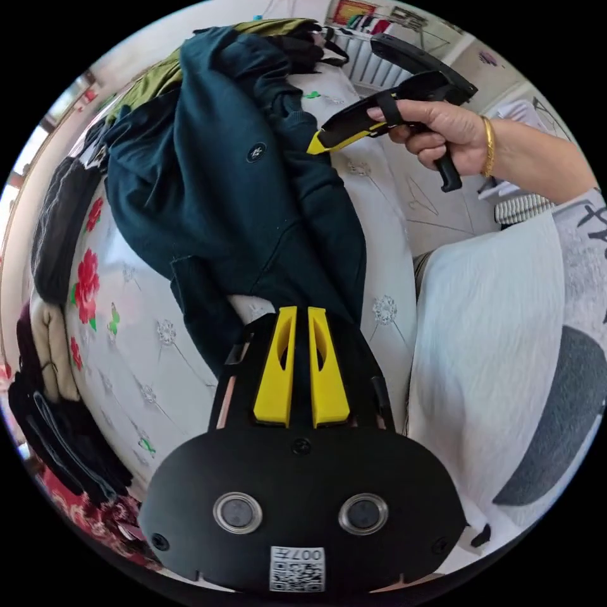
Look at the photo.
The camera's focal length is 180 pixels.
the point at (352, 449) depth estimate (centimeters) = 4.4
camera depth of the point at (258, 433) (centimeters) = 4.9
farther target (the point at (305, 205), the point at (363, 445)) = point at (305, 205)
